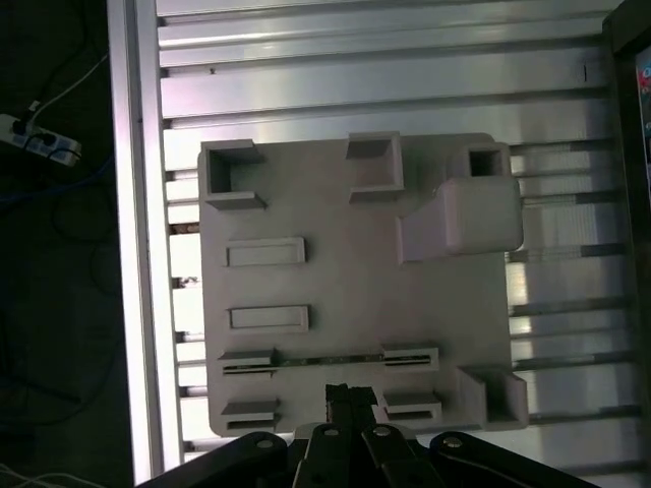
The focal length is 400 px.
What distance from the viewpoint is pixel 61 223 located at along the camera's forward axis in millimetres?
1128

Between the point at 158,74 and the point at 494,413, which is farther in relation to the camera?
the point at 158,74

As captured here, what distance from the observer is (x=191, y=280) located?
11.67 inches

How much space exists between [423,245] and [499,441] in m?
0.183

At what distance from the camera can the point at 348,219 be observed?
288 millimetres

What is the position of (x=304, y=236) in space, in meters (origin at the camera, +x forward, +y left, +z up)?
(0.288, 0.014, 0.010)

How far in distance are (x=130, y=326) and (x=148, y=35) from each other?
0.722ft

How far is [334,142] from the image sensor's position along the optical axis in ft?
0.957

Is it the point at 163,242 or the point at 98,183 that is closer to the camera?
the point at 163,242

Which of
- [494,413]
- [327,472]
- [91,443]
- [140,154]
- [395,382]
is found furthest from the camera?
[91,443]

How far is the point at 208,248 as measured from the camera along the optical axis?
0.289m

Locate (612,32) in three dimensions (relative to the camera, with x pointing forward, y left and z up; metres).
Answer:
(0.282, -0.204, 0.154)

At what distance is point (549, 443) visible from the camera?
0.953 ft

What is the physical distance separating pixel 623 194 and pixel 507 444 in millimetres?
199

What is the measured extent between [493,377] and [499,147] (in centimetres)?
15.2

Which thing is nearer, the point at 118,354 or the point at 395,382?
the point at 395,382

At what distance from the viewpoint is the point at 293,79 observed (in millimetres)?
302

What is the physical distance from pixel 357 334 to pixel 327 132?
0.149 metres

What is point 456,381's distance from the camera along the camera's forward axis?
284 mm

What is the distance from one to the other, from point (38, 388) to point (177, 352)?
1.116m

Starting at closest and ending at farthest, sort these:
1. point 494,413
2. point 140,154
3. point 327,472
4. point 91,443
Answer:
point 327,472 → point 494,413 → point 140,154 → point 91,443

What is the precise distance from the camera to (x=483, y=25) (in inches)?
11.93

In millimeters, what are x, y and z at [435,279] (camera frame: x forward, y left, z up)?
(288, -80, -21)
